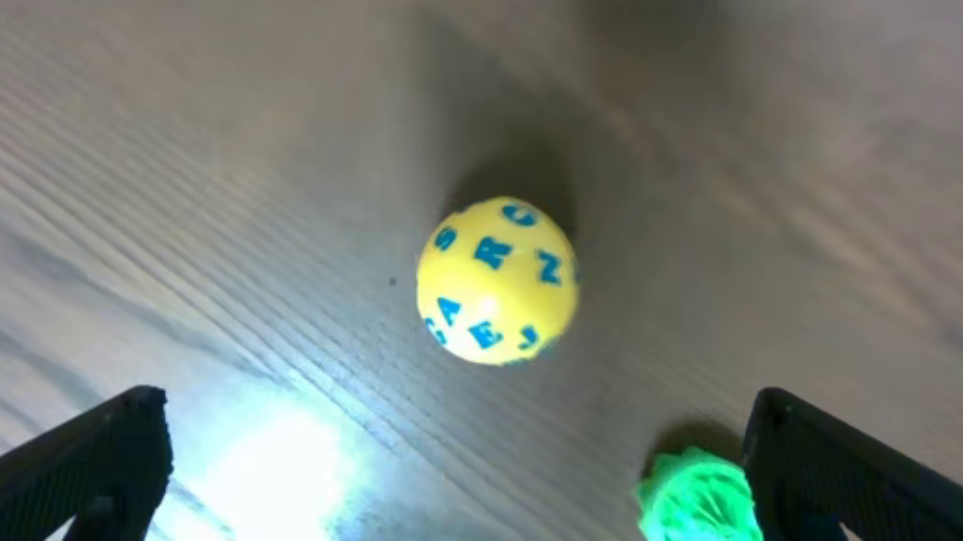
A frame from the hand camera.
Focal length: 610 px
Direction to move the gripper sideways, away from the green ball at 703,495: left.
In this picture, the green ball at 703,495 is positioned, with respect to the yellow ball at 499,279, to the right.
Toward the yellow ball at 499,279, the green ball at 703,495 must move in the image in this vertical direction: up.
